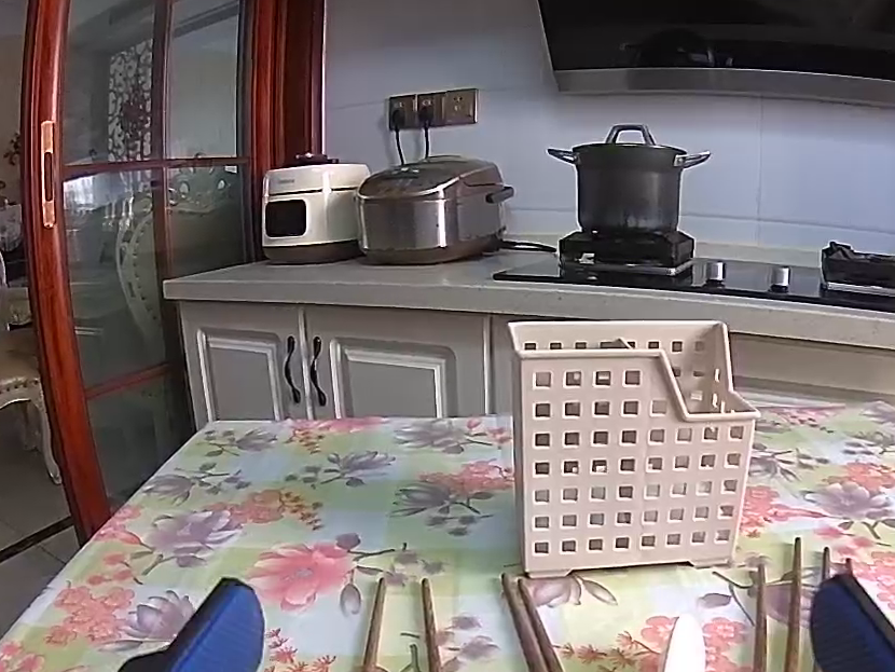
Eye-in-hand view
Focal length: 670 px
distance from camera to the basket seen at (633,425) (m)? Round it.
0.39 metres.
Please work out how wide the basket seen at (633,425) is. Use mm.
145 millimetres.
